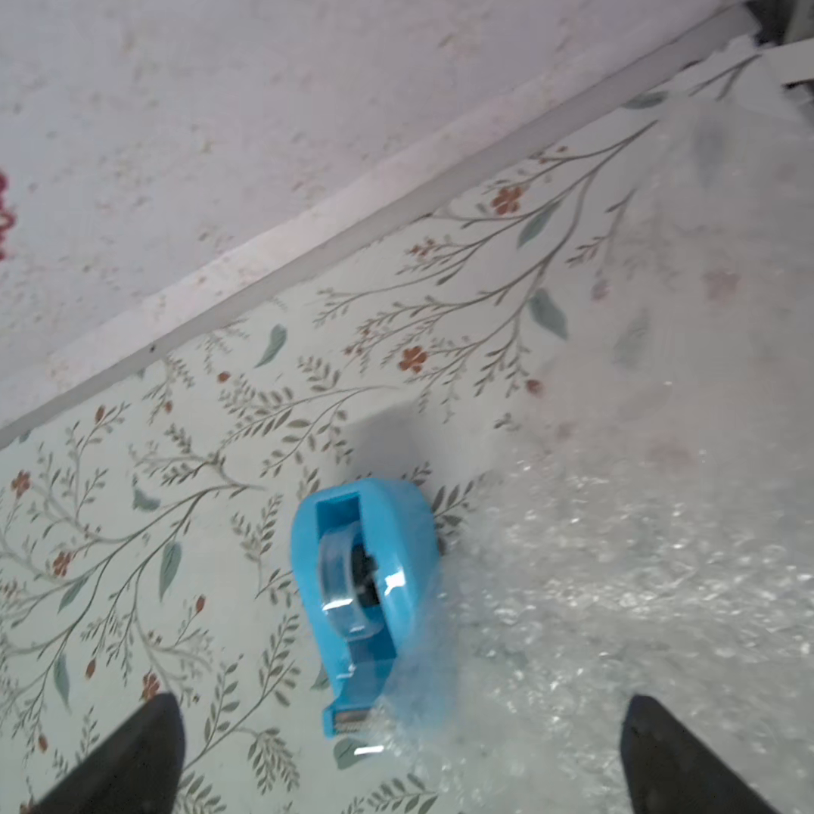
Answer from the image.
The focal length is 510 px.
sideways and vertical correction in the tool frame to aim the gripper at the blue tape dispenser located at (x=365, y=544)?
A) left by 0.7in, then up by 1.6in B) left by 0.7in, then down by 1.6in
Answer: B
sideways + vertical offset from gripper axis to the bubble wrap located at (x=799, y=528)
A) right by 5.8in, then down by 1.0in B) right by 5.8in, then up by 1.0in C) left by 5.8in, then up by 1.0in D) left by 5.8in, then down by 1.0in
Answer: A
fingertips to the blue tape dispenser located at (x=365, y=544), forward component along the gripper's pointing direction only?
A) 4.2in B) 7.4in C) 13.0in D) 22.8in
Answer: A
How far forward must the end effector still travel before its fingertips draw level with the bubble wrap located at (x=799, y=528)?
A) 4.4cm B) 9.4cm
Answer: B
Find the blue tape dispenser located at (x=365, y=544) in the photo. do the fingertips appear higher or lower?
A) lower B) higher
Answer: A
